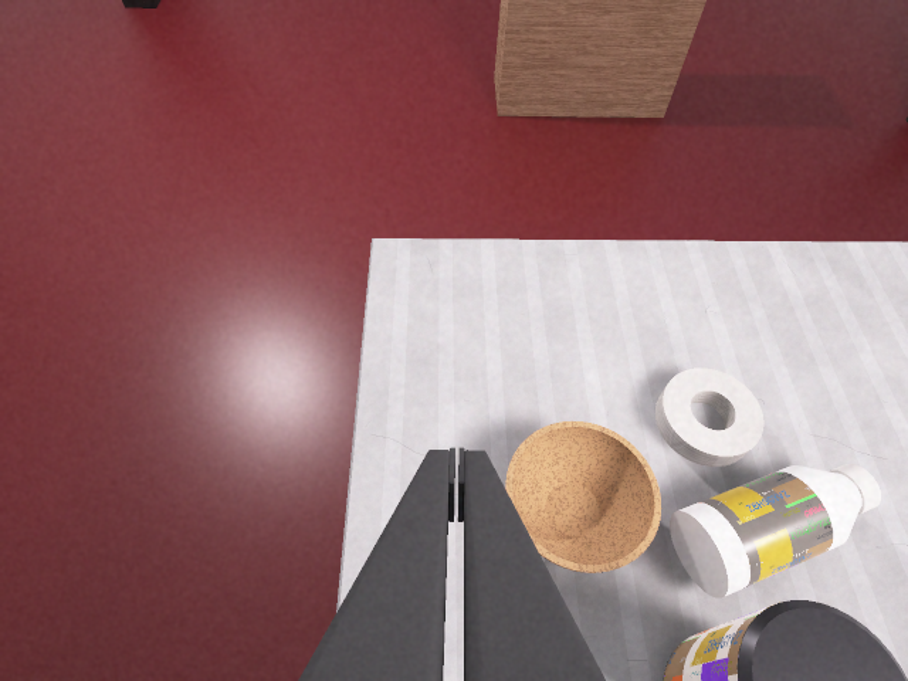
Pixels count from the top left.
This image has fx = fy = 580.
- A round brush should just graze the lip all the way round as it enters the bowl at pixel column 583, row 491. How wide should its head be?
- 3.5 in
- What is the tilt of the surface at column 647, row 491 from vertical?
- 23°
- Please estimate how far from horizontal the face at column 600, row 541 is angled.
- 43°
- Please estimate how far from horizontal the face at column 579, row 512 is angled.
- 0°
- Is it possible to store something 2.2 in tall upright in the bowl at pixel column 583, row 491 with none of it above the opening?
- No
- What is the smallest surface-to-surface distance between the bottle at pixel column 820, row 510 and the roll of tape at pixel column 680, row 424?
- 0.8 in
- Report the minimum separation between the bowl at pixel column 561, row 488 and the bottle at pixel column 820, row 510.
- 0.5 in
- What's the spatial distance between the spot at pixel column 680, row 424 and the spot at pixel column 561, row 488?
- 3.8 in
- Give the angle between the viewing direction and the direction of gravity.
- 34°
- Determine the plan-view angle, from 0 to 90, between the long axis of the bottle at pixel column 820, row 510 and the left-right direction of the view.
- 20°
